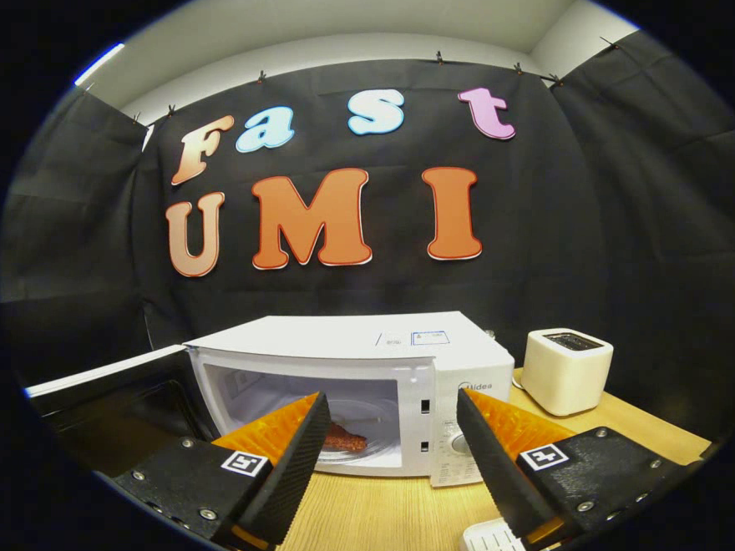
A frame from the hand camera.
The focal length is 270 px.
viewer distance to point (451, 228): 70.3 centimeters
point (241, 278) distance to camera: 75.7 centimeters
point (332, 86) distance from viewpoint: 72.4 centimeters
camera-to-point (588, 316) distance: 63.2 centimeters
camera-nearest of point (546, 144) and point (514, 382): point (514, 382)
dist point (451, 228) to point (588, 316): 57.7 centimeters
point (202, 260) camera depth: 74.5 centimeters
